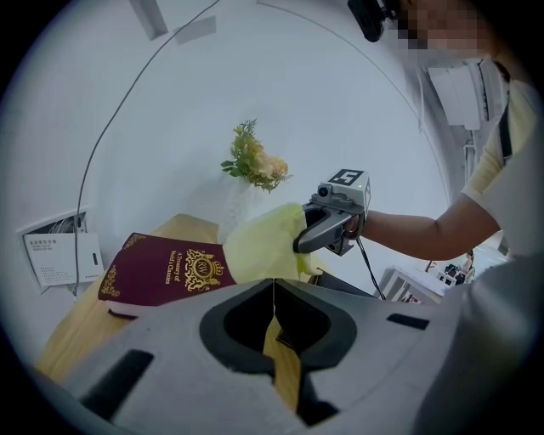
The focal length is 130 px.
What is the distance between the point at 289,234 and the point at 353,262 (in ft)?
2.601

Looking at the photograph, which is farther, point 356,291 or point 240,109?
point 240,109

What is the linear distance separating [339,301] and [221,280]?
0.589 ft

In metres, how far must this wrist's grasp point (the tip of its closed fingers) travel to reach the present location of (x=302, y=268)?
0.088

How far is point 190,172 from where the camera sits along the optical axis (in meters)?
0.406

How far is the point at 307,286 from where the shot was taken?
3.60 inches

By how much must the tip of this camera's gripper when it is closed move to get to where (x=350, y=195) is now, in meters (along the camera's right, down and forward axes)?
(0.126, -0.090, 0.089)

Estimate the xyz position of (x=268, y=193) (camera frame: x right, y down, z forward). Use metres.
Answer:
(-0.017, -0.094, 0.500)

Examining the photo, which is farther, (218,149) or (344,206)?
(218,149)

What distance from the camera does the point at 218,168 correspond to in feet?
1.410

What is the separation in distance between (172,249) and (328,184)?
1.023 feet

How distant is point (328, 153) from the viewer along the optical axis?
515mm

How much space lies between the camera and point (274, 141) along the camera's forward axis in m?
0.457

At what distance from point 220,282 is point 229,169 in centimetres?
25.9

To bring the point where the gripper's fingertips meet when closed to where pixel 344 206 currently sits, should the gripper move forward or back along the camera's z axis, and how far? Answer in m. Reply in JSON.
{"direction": "forward", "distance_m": 0.091}

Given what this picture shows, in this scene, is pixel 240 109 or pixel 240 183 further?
pixel 240 109

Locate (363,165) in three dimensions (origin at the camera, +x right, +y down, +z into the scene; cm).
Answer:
(47.9, -27.4, 56.7)

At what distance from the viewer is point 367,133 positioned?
53.0 centimetres

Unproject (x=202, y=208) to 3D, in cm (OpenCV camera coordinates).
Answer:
(-26.3, -3.2, 45.0)

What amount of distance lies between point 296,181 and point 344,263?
0.584 metres

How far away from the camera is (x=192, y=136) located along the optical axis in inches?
14.84

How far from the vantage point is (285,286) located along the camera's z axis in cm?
9.3

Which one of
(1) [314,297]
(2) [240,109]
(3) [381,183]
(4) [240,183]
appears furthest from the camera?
(3) [381,183]

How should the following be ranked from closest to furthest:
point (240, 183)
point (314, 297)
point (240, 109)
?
point (314, 297) → point (240, 183) → point (240, 109)

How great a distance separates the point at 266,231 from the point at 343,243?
16.6cm

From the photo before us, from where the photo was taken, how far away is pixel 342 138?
510mm

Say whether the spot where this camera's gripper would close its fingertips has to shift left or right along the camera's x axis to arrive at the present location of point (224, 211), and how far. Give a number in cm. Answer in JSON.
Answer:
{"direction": "left", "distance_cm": 13.1}
